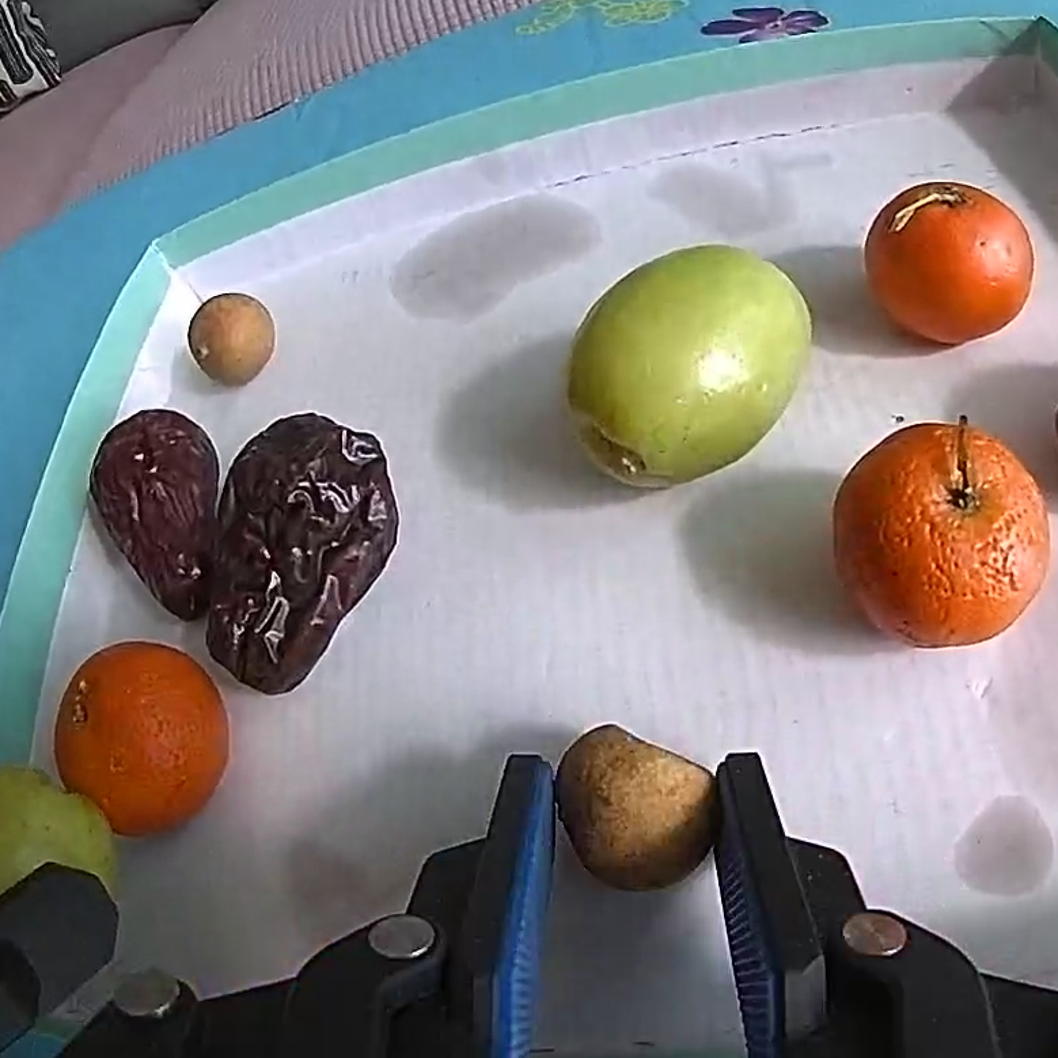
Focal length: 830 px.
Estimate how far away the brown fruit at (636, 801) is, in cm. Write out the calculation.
Physical size ≈ 2.2 cm
Edges: (636, 736), (636, 891)
Size in pixels = 891 - 736 = 155 px
Depth = focal length * physical size / size in pixels = 830 * 2.2 / 155 = 11.8 cm
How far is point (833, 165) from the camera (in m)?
0.202
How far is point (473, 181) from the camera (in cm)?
22.2
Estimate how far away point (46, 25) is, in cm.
63.0
